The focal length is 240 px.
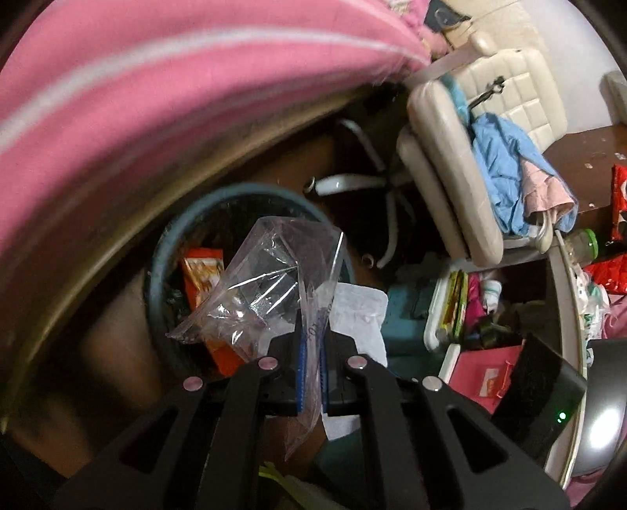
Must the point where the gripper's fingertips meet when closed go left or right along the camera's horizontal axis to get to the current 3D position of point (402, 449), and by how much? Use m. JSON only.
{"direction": "right", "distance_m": 0.022}

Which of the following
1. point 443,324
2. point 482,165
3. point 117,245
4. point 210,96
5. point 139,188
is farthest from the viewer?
point 443,324

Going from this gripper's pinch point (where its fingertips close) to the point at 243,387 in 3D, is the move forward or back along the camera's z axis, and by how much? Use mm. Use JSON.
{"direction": "back", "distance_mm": 66}

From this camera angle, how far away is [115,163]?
9.0cm

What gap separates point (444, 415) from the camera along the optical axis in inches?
1.94

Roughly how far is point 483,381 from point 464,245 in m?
0.353

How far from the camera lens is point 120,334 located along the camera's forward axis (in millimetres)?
341

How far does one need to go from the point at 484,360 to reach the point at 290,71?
2.342ft

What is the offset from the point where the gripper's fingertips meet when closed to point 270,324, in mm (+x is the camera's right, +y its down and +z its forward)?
(-25, 7, 13)

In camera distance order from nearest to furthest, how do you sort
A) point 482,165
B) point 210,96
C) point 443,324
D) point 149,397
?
point 210,96 < point 149,397 < point 482,165 < point 443,324

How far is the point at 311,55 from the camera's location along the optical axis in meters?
0.176

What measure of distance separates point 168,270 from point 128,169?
10.2 cm

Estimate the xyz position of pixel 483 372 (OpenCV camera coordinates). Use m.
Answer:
(0.440, 0.298, 0.446)

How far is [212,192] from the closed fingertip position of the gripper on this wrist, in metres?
0.167

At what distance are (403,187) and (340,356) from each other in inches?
32.47

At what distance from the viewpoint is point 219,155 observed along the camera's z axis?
276 mm

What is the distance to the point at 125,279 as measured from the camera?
36.4 centimetres

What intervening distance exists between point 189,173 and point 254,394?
0.262 meters

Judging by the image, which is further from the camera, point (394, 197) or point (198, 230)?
point (394, 197)

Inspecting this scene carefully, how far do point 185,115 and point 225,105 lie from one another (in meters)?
0.041

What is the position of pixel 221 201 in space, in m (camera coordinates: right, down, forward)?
(-0.091, -0.055, 0.227)

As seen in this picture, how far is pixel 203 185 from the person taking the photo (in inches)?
11.08

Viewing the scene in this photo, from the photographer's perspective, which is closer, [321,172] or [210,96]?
[210,96]

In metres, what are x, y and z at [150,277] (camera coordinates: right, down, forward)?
(-0.137, 0.018, 0.173)

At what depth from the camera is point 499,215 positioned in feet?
1.688

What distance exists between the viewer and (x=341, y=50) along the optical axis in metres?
0.211

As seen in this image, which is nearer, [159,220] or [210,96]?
[210,96]
